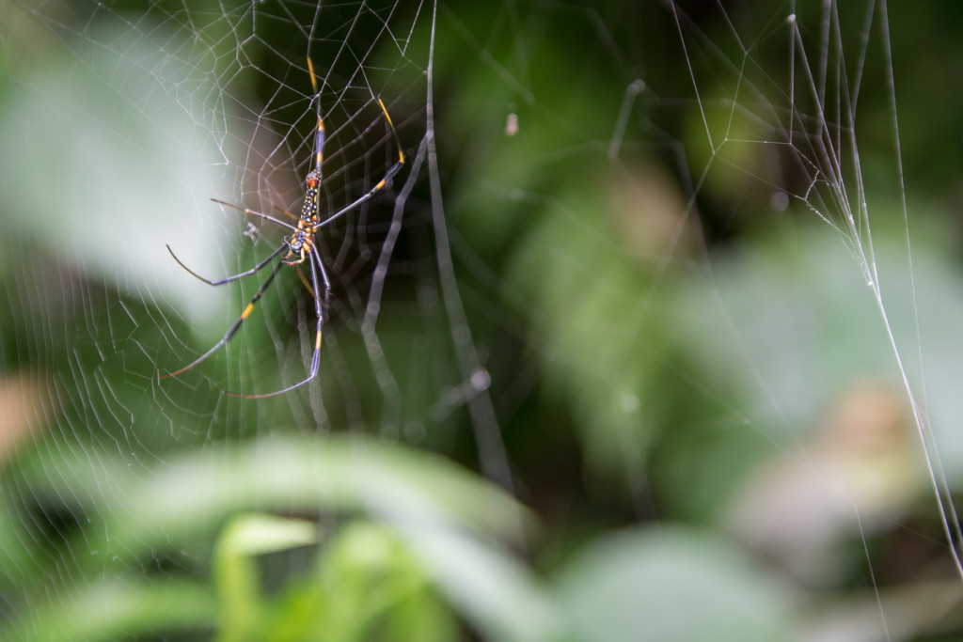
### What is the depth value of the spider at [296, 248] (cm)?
29.0 centimetres

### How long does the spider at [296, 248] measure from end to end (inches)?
4.1 inches

